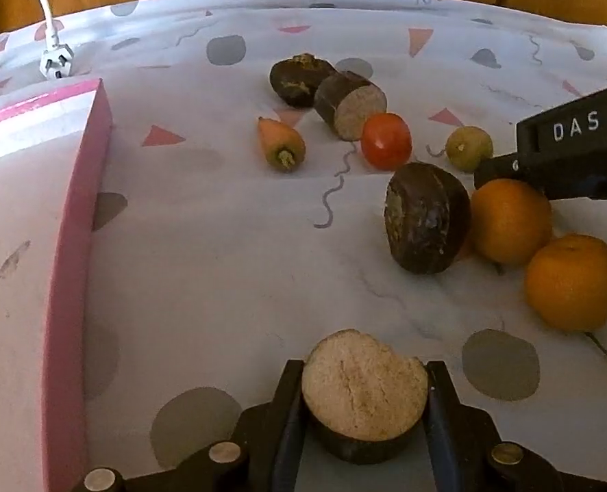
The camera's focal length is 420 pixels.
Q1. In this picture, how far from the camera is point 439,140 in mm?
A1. 240 mm.

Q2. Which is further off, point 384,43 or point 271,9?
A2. That would be point 271,9.

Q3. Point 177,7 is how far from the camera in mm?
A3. It's roughly 376 mm from the lens.

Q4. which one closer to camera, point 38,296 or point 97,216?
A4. Closer: point 38,296

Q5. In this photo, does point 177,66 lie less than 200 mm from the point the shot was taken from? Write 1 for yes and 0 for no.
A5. 0

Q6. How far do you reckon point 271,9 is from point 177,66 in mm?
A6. They're about 153 mm apart.

